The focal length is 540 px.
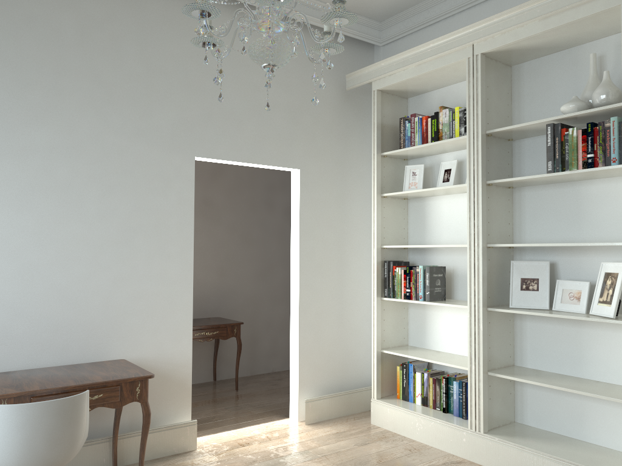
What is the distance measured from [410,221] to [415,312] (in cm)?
75

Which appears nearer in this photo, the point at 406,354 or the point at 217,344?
the point at 406,354

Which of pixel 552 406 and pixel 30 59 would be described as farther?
pixel 552 406

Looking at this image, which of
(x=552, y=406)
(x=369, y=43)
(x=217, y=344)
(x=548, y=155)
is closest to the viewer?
(x=548, y=155)

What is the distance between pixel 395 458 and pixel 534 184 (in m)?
1.99

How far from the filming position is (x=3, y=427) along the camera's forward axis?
2168mm

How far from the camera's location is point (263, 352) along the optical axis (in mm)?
5954

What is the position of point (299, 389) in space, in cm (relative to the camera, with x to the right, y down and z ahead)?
(-9, 124, 426)

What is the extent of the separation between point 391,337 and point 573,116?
2.13m

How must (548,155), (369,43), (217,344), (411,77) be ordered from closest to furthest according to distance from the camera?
(548,155) < (411,77) < (369,43) < (217,344)

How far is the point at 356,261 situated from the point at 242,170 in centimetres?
190

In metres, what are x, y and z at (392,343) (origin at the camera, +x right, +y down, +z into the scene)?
(0.65, 0.88, 4.32)

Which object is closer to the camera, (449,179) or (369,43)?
(449,179)

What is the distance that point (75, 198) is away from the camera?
330 centimetres

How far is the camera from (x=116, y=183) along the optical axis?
3456mm

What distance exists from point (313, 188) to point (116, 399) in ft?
7.42

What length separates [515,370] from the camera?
11.4 feet

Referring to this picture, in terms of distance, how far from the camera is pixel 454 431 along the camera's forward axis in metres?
3.56

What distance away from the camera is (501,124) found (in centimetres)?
364

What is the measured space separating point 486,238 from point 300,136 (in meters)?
1.69

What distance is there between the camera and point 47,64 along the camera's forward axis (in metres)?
3.23

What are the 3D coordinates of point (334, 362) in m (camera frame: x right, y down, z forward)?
(0.20, 1.08, 4.48)

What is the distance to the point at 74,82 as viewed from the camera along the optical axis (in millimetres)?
3320
